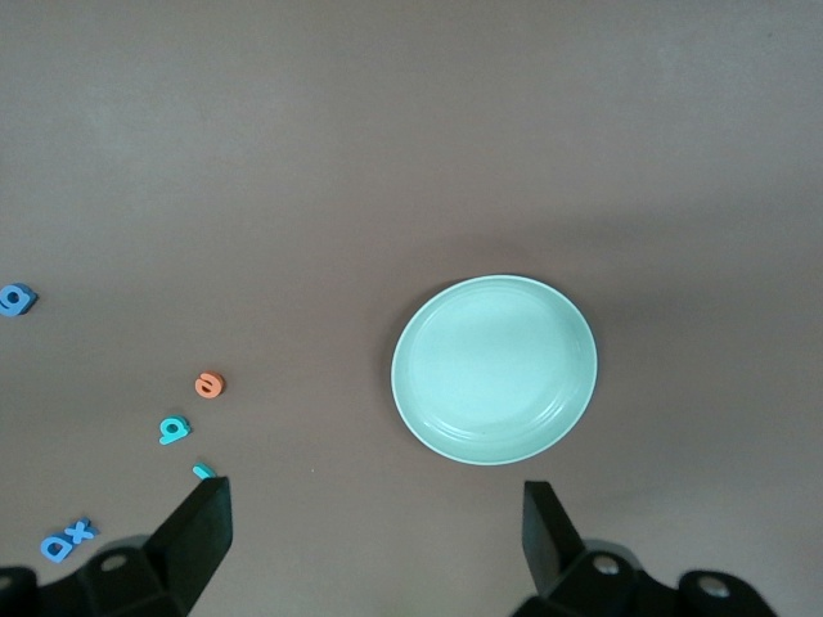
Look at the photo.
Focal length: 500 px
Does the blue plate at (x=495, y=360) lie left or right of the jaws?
right
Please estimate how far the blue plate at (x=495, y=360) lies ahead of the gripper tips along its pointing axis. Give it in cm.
32.9
